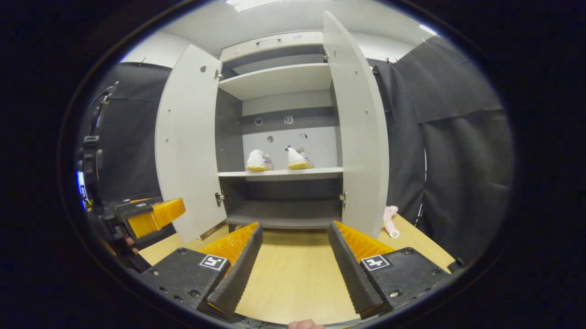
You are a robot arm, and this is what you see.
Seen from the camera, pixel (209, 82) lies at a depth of 43.6 cm.
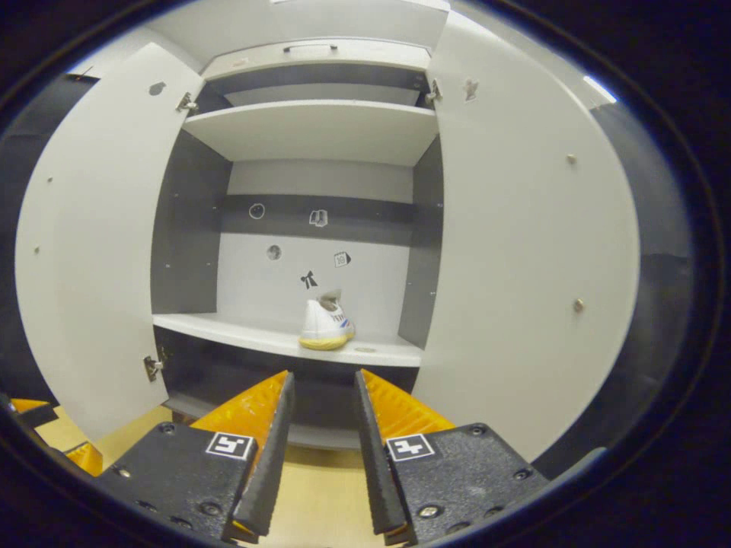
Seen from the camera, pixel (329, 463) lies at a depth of 36.7 cm.
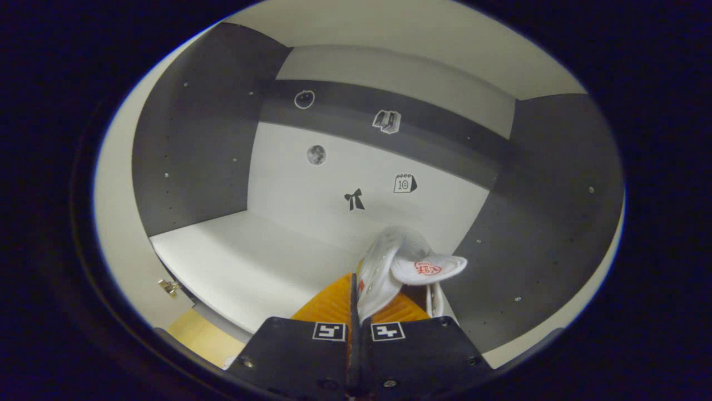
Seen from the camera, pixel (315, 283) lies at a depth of 24.3 cm.
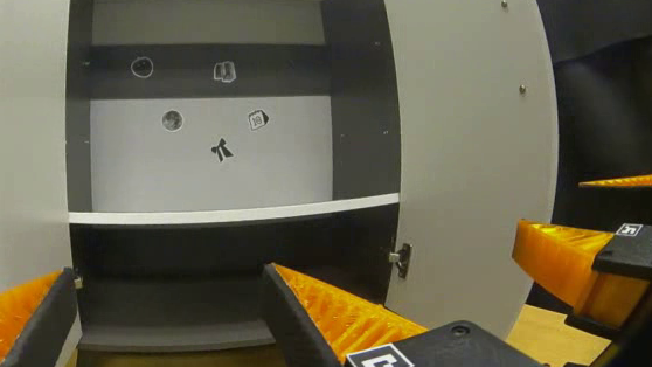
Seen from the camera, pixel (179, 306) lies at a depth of 52.8 cm.
